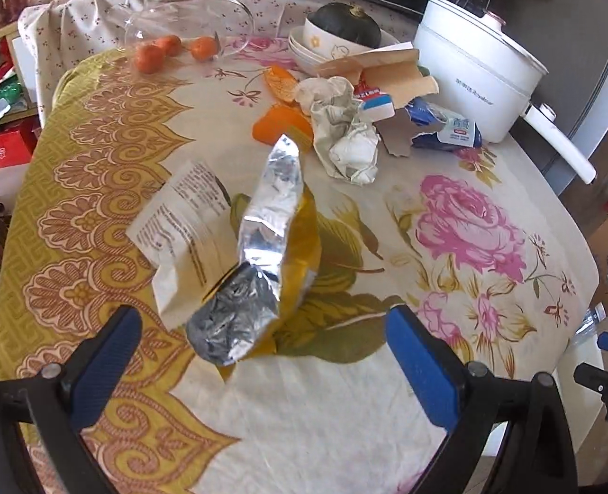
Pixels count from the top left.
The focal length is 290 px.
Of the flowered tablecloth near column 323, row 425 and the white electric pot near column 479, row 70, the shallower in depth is the flowered tablecloth.
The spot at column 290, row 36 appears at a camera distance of 12.9 in.
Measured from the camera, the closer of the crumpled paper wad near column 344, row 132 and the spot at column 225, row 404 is the spot at column 225, row 404.
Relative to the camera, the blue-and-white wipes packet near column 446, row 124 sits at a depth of 11.1 in.
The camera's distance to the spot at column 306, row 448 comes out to 5.4 in.
